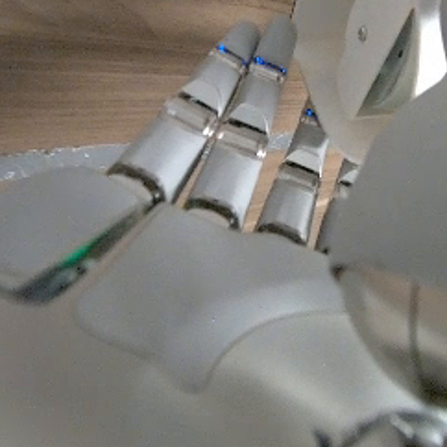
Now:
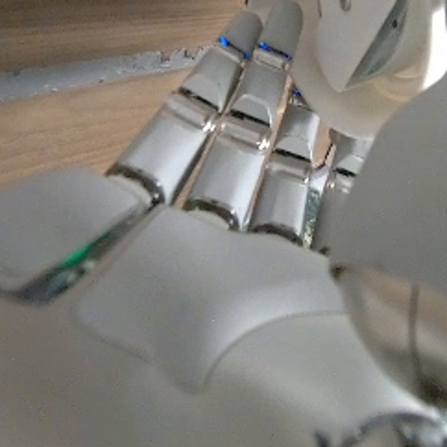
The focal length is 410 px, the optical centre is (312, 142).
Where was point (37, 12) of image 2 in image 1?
[79, 94]
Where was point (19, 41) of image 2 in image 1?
[56, 121]
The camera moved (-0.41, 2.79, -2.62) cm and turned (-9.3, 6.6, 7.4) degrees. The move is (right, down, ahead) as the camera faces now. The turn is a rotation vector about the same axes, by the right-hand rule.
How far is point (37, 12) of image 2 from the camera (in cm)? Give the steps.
Same point in image 1: (79, 94)
Lens distortion: small, but non-square pixels can throw off triangulation
Estimated depth ≈ 24.2 cm
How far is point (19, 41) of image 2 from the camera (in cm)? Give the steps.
Same point in image 1: (56, 121)
Lens distortion: small, but non-square pixels can throw off triangulation
Estimated depth ≈ 24.3 cm
